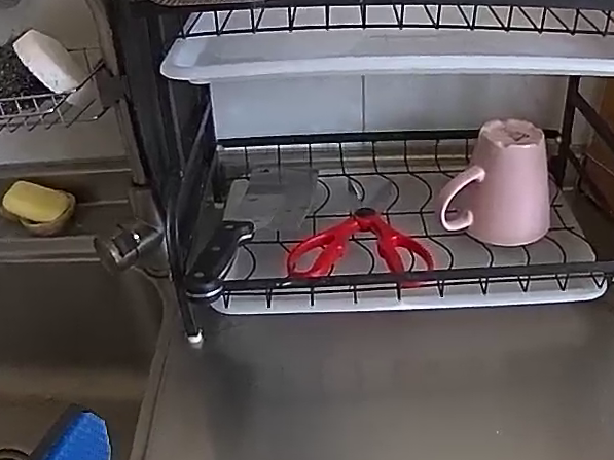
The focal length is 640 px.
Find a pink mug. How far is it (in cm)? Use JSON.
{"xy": [509, 183], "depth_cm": 57.3}
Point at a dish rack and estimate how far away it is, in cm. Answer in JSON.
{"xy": [554, 2], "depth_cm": 38.6}
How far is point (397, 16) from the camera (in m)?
0.460
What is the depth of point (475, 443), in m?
0.464
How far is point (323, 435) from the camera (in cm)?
47.0
